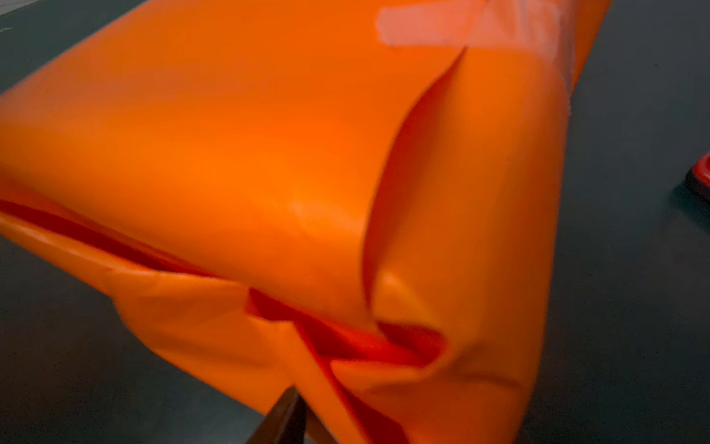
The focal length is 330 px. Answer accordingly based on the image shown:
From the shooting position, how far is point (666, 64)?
16.5 cm

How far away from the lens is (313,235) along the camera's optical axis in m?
0.050

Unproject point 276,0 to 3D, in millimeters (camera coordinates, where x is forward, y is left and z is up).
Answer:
(98, 23, 62)

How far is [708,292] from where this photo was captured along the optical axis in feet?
0.338

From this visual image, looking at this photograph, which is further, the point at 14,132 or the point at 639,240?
the point at 639,240

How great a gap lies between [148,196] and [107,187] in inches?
0.49

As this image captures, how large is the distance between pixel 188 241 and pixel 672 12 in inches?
11.55

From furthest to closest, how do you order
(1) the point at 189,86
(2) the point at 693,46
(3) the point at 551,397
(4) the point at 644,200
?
(2) the point at 693,46 > (4) the point at 644,200 > (3) the point at 551,397 > (1) the point at 189,86

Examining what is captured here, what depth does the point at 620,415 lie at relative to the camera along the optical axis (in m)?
0.092

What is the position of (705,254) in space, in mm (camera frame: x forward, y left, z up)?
(110, -130, -11)

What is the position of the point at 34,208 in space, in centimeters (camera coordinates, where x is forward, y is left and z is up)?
(9.8, 8.7, 0.4)

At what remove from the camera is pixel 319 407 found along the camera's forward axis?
0.234 feet

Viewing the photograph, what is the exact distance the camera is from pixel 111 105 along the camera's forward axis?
81 mm

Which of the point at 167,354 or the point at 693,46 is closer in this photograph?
the point at 167,354

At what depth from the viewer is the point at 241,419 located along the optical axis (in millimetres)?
115

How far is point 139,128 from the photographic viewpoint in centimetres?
7.3

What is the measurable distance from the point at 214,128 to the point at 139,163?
0.63 inches

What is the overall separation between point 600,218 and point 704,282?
0.038m

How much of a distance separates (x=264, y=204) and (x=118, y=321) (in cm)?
13.1

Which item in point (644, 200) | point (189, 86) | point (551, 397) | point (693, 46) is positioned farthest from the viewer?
point (693, 46)

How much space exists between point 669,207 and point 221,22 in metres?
0.175

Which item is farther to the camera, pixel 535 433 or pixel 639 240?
pixel 639 240

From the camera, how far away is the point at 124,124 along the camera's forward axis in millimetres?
75
